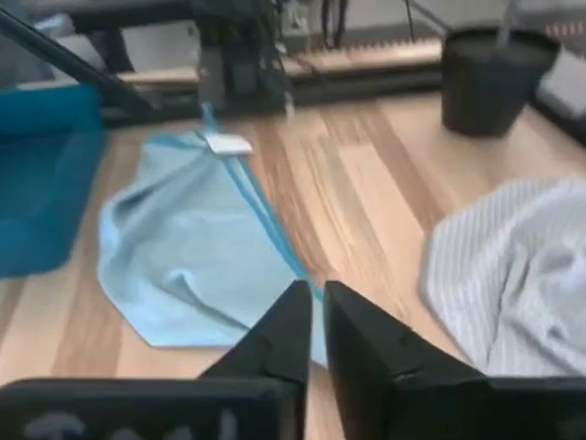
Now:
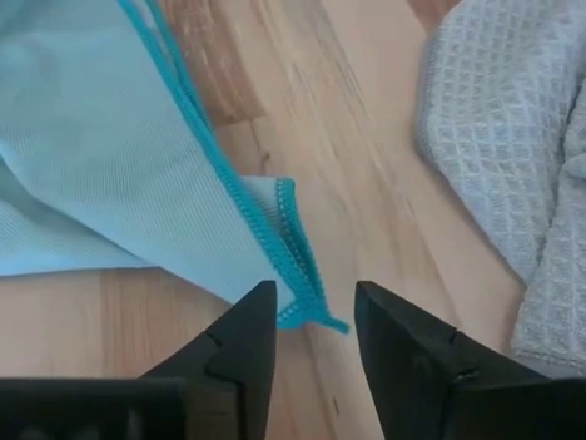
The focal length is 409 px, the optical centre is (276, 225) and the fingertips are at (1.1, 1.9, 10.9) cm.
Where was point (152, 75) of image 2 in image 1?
[269, 243]
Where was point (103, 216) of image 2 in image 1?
[248, 315]
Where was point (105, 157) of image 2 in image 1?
[243, 284]
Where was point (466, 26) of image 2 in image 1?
[446, 235]
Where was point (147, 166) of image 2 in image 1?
[267, 289]
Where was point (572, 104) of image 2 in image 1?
[504, 282]
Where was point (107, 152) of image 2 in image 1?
[244, 281]
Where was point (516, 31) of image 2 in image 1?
[474, 240]
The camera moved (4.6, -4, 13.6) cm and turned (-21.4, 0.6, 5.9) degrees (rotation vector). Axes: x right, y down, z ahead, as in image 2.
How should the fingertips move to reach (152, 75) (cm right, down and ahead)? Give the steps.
Same point in image 1: (269, 243)
Lens distortion: small
Corrected for the turn = (269, 243) rotated by (21.4, -0.6, -5.9) degrees = (258, 86)
Parallax in x = 258 - 152 = 106 px
Pixels from centre = 258 - 276 = -18 px
Depth = (focal length * move right - pixels from centre * move ahead) / parallax = (409 * 4.6 - (-18) * 13.6) / 106 = (1881.4 - (-244.8)) / 106 = 2126.2 / 106 = 20.1 cm
Right of the camera = (x - centre x) * depth / focal length = (152 - 276) * 20.1 / 409 = -6.1 cm
Down from the camera = (y - centre y) * depth / focal length = (75 - 225) * 20.1 / 409 = -7.4 cm
Offset = (right, down, depth) - fingertips = (-6.1, -7.4, 20.1) - (1.1, 1.9, 10.9) = (-7.2, -9.3, 9.2) cm
If I closed now, would that point be between the fingertips? no
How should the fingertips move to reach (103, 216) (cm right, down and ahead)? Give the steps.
Same point in image 1: (248, 315)
Lens distortion: small
Corrected for the turn = (248, 315) rotated by (21.4, -0.6, -5.9) degrees = (245, 163)
Parallax in x = 245 - 103 = 142 px
Pixels from centre = 245 - 276 = -31 px
Depth = (focal length * move right - pixels from centre * move ahead) / parallax = (409 * 4.6 - (-31) * 13.6) / 142 = (1881.4 - (-421.6)) / 142 = 2303 / 142 = 16.2 cm
Right of the camera = (x - centre x) * depth / focal length = (103 - 276) * 16.2 / 409 = -6.9 cm
Down from the camera = (y - centre y) * depth / focal length = (216 - 225) * 16.2 / 409 = -0.4 cm
Offset = (right, down, depth) - fingertips = (-6.9, -0.4, 16.2) - (1.1, 1.9, 10.9) = (-8.0, -2.3, 5.3) cm
If I closed now, would that point be between the fingertips? no
